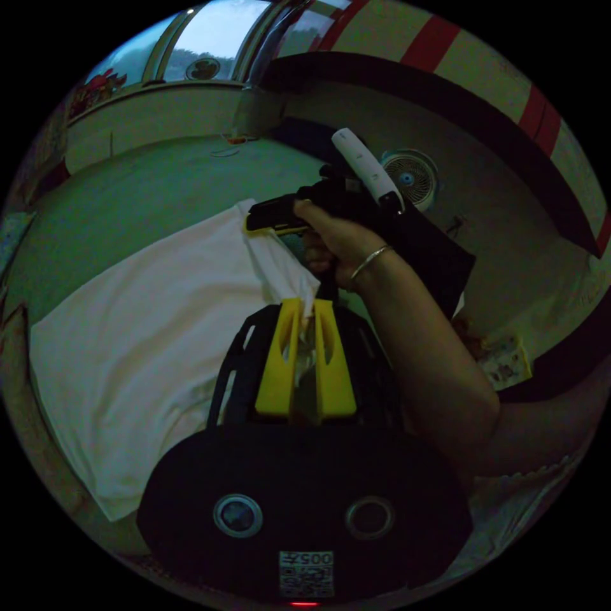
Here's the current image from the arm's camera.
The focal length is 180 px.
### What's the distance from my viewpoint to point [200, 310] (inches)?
9.9 inches

